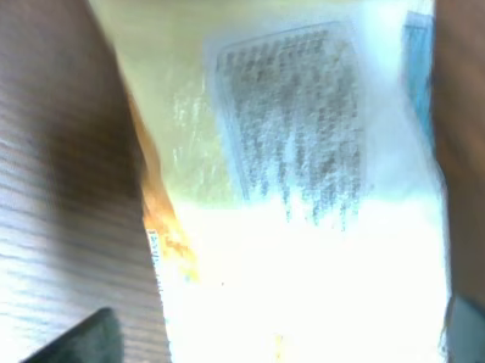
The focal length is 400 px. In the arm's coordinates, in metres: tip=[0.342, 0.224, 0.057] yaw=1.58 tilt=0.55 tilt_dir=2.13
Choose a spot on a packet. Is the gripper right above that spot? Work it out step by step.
Packet: at (273, 71)
Going straight down, the gripper lands at: (198, 260)
Offset right in the picture ≈ 0.009 m
Offset up in the picture ≈ 0.065 m
Picture right, in the arm's axes = (cos(yaw), sin(yaw)) = (cos(1.58), sin(1.58)) = (-0.009, 1.000)
Picture up, in the arm's axes = (-sin(yaw), cos(yaw)) = (-1.000, -0.009)
Move = offset right × picture right + offset up × picture up = 0.009 × (-0.009, 1.000) + 0.065 × (-1.000, -0.009) = (-0.065, 0.008) m
Target = tip + move = (0.342, 0.224) + (-0.065, 0.008) = (0.277, 0.232) m
Distance to move = √((-0.065)² + 0.008²) = 0.065 m
Lined up (within 0.02 m)? 0.065 ≥ 0.02, so no
